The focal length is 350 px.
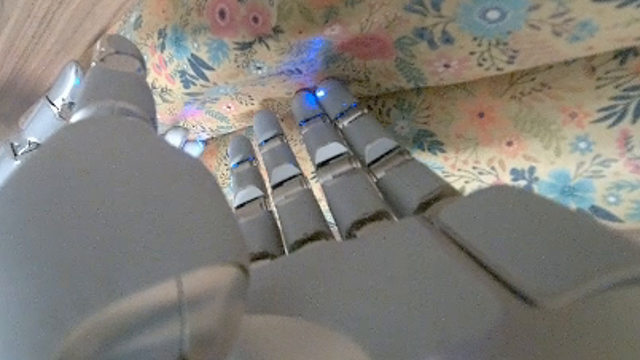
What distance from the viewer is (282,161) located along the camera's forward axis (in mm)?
122

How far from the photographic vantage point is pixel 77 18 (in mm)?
209

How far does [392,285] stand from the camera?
64mm

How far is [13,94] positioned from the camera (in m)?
0.295

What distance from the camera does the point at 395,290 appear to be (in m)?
0.064

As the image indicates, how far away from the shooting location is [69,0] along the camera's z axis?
197 millimetres

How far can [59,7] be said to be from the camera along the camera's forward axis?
0.203 metres

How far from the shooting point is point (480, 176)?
15.4 centimetres

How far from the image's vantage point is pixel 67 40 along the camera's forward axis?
0.742 ft

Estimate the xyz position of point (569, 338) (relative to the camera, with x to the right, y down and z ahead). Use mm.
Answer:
(33, 19, 58)

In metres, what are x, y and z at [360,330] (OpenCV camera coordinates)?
(0.005, 0.021, 0.059)
